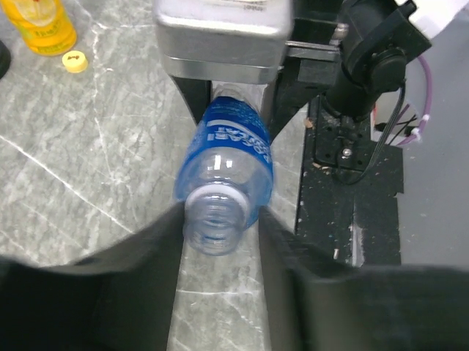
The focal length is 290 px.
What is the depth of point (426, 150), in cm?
37.0
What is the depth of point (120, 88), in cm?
38.4
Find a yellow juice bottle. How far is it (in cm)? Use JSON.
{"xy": [42, 22], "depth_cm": 35.7}
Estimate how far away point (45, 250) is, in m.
0.29
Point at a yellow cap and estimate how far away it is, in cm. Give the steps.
Pixel: (74, 60)
Endpoints: (69, 51), (80, 71)
Apparent span = √((80 − 69)² + (71 − 51)²) = 23 px
Actual span ≈ 3.2 cm
Distance = focal length × actual span / apparent span = 290 × 3.2 / 23 = 40.3 cm
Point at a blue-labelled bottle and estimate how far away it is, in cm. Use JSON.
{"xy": [223, 184], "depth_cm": 13.4}
